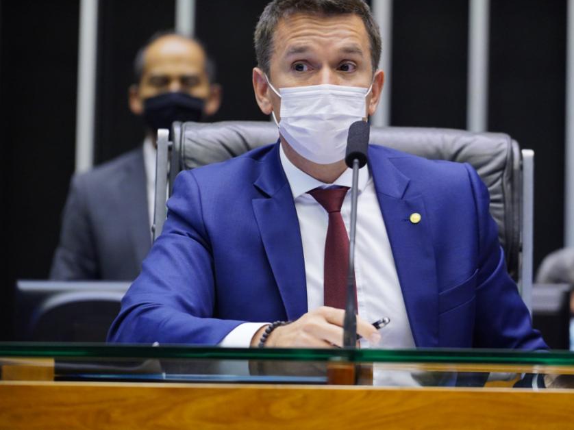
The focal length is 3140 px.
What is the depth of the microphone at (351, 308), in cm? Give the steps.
Edge pixels: (358, 121), (347, 347)
Physical size across the view ~ 31.0 cm
Size in pixels = sqrt((358 - 347)**2 + (347 - 121)**2) = 226 px
Depth = focal length * physical size / size in pixels = 3140 * 31.0 / 226 = 430.7 cm
